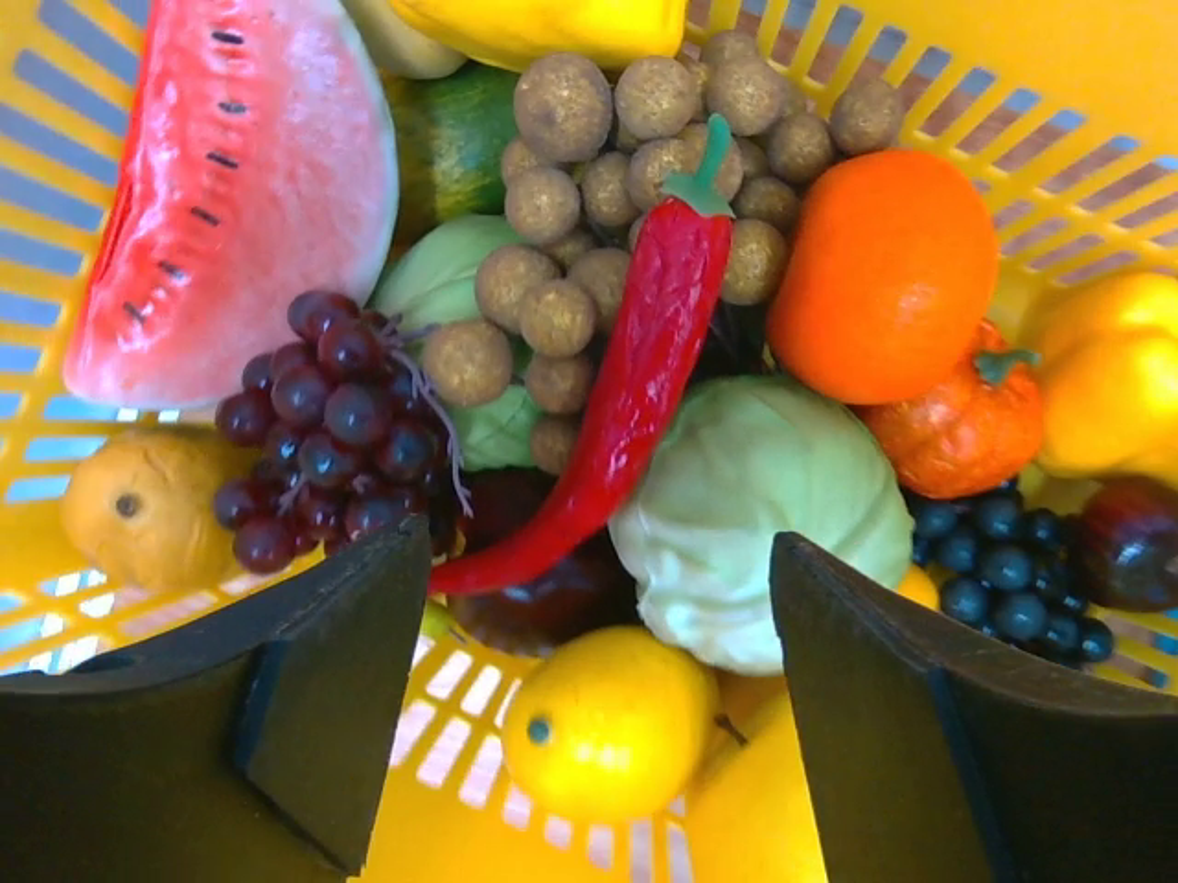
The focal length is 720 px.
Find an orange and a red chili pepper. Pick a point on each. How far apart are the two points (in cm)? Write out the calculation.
Orange: at (877, 311), depth ≈ 19.8 cm
Red chili pepper: at (685, 240), depth ≈ 18.2 cm
Gap in the image plane ≈ 5.7 cm
Depth gap = 19.8 - 18.2 = 1.6 cm
Straight-line distance = sqrt(gap in the image plane^2 + depth gap^2) = sqrt(5.7^2 + 1.6^2) = 5.9 cm
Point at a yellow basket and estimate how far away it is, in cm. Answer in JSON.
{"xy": [1050, 96], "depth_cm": 21.2}
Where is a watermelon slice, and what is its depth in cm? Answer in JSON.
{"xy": [254, 201], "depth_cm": 22.0}
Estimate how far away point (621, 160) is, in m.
0.210
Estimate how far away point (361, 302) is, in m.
0.250
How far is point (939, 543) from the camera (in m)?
0.290
